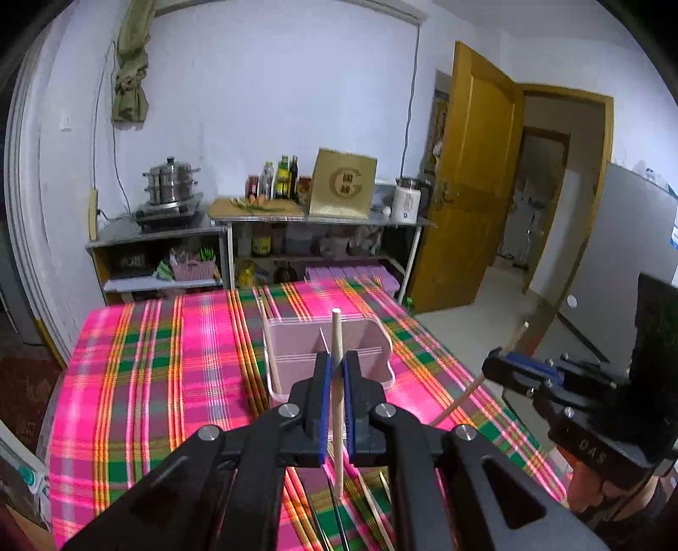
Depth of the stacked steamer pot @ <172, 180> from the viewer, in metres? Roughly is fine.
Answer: Approximately 0.95 metres.
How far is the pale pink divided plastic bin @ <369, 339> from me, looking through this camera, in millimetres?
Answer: Around 346 millimetres.
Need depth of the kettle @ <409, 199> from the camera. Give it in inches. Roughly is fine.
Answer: It's about 50 inches away.
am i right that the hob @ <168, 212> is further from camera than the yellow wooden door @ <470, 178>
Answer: no
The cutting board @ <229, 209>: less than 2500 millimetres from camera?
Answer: yes
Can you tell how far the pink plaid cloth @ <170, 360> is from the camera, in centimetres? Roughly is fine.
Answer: Around 38 centimetres.
